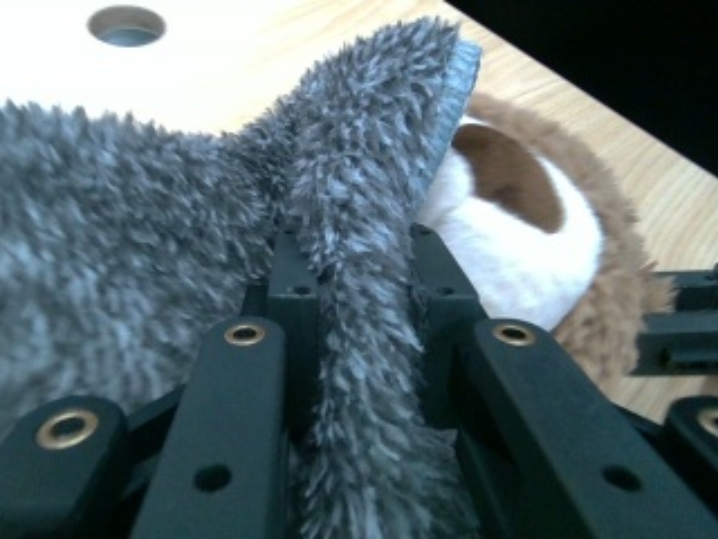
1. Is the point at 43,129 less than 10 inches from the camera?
yes
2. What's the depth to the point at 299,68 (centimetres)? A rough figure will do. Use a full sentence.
From the lens, the point at 299,68 is about 32 centimetres away.
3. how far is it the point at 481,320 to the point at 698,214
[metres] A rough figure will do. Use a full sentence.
The point at 481,320 and the point at 698,214 sit about 0.31 metres from each other.
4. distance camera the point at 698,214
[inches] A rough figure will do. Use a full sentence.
Measured from the camera, the point at 698,214 is 13 inches away.
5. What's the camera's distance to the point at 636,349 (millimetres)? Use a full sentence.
The point at 636,349 lies at roughly 154 millimetres from the camera.
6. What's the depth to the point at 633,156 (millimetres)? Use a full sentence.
The distance between the lens and the point at 633,156 is 350 millimetres.
